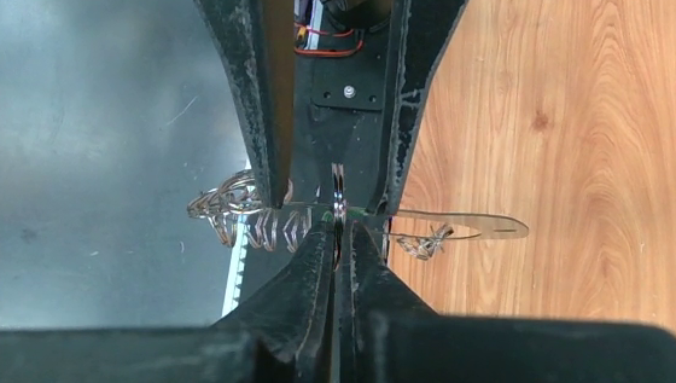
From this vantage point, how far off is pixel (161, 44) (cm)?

48.7 centimeters

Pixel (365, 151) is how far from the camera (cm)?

44.6 centimeters

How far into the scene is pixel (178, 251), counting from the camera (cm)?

45.2 centimeters

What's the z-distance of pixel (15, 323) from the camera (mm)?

461 millimeters

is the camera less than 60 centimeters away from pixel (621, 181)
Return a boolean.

true

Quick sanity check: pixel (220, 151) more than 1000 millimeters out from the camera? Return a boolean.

false

